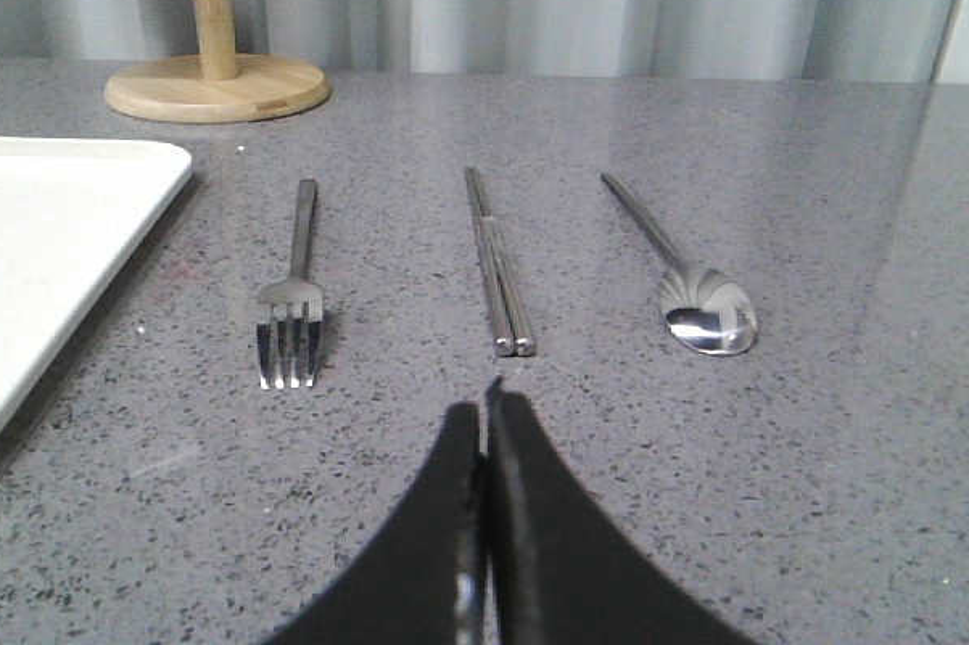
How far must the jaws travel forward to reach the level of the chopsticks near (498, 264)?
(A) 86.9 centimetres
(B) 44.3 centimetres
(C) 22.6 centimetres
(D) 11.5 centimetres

(C)

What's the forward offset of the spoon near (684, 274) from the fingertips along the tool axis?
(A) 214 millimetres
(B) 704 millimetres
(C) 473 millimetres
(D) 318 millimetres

(A)

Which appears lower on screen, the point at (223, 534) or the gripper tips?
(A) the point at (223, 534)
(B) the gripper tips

(A)

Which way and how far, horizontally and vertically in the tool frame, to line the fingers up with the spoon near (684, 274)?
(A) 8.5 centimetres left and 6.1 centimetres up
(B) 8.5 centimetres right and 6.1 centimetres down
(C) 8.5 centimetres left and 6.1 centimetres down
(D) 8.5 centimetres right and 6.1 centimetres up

(B)

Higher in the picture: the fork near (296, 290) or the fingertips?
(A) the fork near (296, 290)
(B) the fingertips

(A)

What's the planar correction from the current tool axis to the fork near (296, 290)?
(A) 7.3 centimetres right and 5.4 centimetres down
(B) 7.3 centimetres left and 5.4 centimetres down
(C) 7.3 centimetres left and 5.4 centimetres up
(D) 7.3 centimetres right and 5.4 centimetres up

(B)

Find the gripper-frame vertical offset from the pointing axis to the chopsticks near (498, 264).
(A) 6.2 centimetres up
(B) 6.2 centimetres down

(B)

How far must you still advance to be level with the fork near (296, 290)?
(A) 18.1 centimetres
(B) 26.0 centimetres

(A)

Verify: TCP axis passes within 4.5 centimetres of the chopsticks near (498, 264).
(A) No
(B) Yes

(A)

